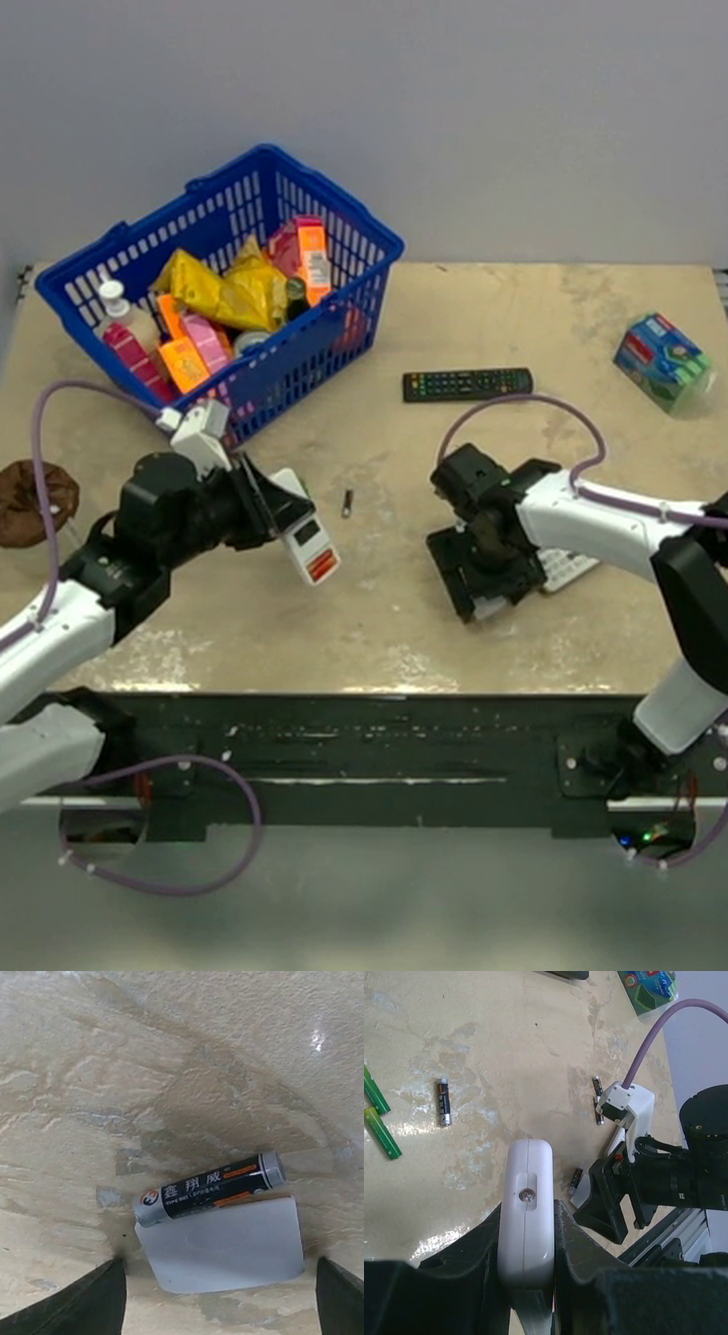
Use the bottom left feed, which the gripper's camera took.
Q1. Estimate how far the black-and-orange battery at (210, 1186) sits to the left or right of the gripper tips.
A1. 0.002 m left

Q2. Distance of the flat white cover at (220, 1241) from the lens?
A2. roughly 0.136 m

